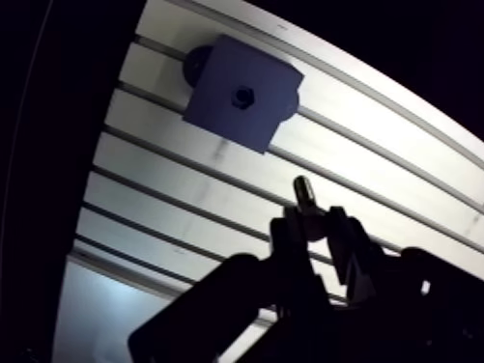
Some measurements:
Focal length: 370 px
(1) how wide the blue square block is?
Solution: 7.7 centimetres
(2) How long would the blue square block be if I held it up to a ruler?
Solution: 11.5 centimetres
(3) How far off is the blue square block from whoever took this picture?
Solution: 29.7 centimetres
